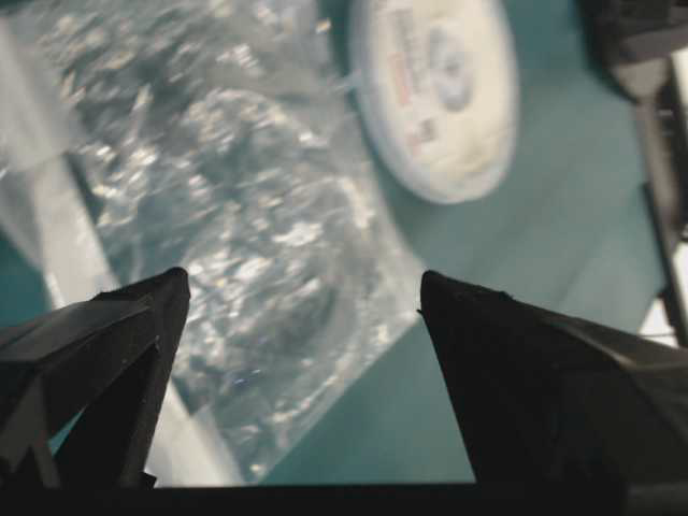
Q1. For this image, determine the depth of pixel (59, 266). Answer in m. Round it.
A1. around 0.24 m

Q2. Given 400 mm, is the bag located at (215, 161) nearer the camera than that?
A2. yes

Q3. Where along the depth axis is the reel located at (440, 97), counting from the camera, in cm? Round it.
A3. around 42 cm

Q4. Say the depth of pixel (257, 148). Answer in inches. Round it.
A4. around 12 in

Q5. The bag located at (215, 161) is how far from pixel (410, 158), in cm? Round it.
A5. around 14 cm

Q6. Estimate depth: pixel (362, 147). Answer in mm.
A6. around 373 mm

